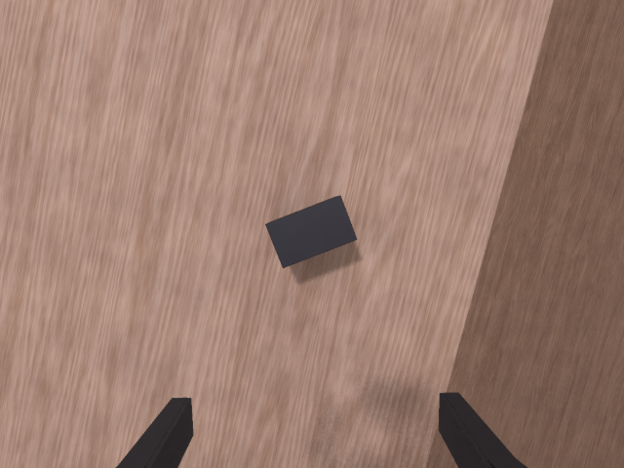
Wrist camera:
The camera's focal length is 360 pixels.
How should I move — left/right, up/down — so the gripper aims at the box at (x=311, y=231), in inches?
left: 0.0 inches, then up: 1.2 inches

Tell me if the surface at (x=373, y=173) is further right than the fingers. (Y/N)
Y

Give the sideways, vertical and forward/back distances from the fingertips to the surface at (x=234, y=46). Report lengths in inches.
left: 3.1 inches, then up: 8.4 inches, then forward: 11.3 inches

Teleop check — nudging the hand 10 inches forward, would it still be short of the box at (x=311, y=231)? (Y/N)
N

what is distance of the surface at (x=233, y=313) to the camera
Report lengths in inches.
approximately 15.4 inches

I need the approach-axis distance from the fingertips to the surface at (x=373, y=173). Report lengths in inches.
approximately 11.2 inches

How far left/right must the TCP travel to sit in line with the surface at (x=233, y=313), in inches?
left: 3.4 inches

